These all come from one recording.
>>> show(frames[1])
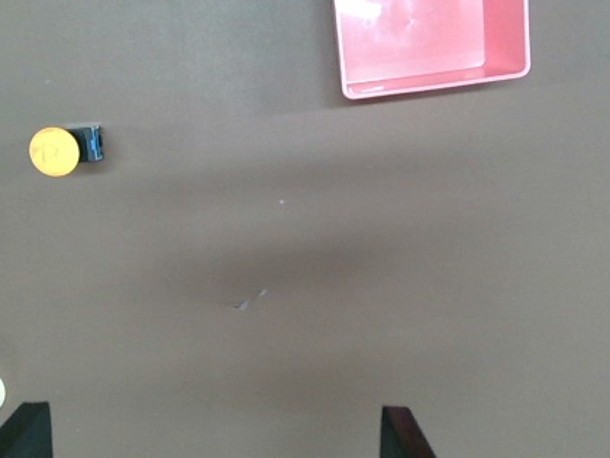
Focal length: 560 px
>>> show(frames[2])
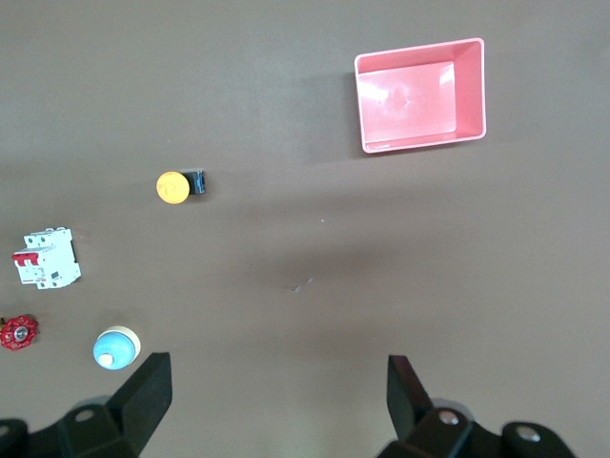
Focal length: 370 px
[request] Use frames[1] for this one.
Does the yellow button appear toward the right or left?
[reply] left
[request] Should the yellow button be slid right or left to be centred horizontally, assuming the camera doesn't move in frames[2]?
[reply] right
